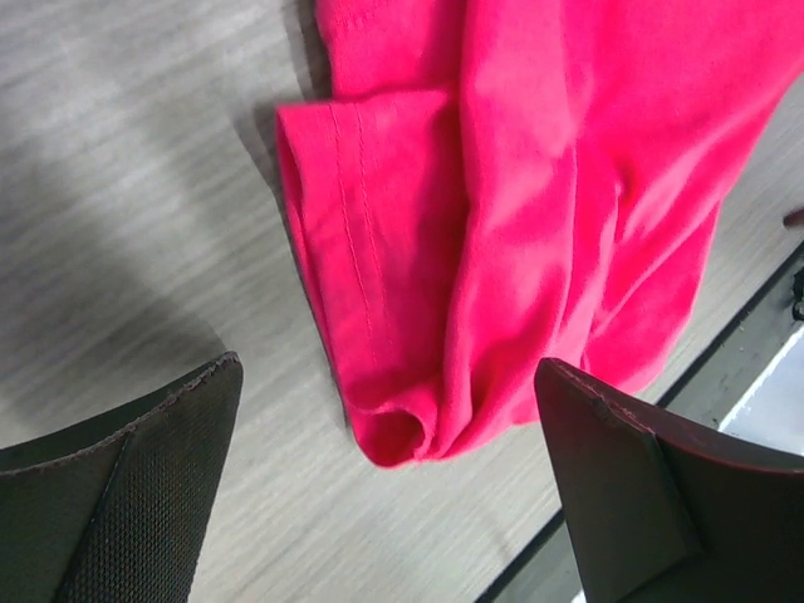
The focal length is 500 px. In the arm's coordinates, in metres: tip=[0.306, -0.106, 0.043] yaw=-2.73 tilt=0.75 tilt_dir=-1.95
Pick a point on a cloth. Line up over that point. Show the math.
Cloth: at (515, 172)
Spot straight below the gripper: (350, 334)
Error right in the image ≈ 0.042 m
Error up in the image ≈ 0.055 m
Image right, in the arm's axes = (cos(yaw), sin(yaw)) = (cos(-2.73), sin(-2.73)) = (-0.916, -0.400)
Image up, in the arm's axes = (-sin(yaw), cos(yaw)) = (0.400, -0.916)
Move = error right × image right + error up × image up = 0.042 × (-0.916, -0.400) + 0.055 × (0.400, -0.916) = (-0.016, -0.067) m
Target = tip + move = (0.306, -0.106) + (-0.016, -0.067) = (0.290, -0.173) m
Distance to move = √((-0.016)² + (-0.067)²) = 0.069 m
Lined up before the move (within 0.02 m)? 0.069 ≥ 0.02, so no
